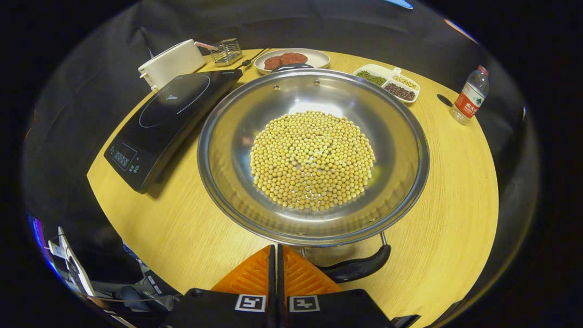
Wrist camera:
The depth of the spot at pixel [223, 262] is 0.17 m.
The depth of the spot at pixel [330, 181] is 0.20 m.
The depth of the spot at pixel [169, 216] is 0.20 m.
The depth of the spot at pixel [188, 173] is 0.24 m.
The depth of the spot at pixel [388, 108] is 0.21 m.
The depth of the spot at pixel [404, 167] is 0.17 m.
